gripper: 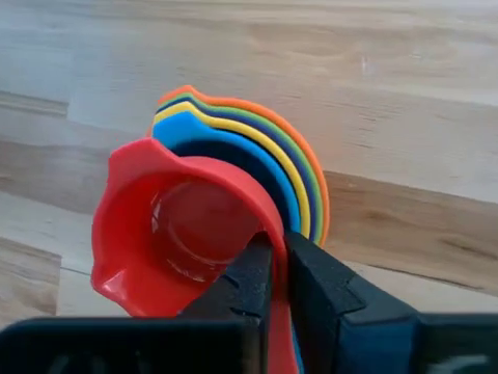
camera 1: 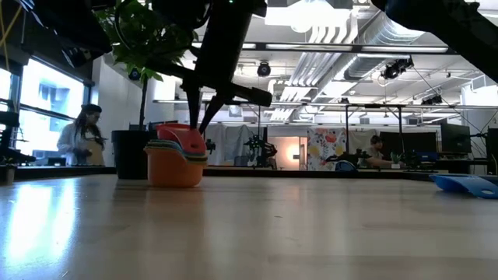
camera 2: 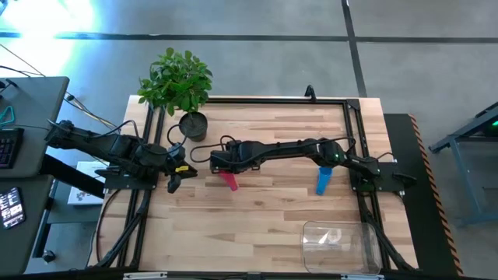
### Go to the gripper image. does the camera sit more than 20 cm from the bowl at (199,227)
Nope.

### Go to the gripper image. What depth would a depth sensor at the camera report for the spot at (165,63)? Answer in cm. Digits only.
19.4

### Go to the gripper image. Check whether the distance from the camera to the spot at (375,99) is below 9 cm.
Nope.

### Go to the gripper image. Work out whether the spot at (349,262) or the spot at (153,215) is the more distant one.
spot at (349,262)

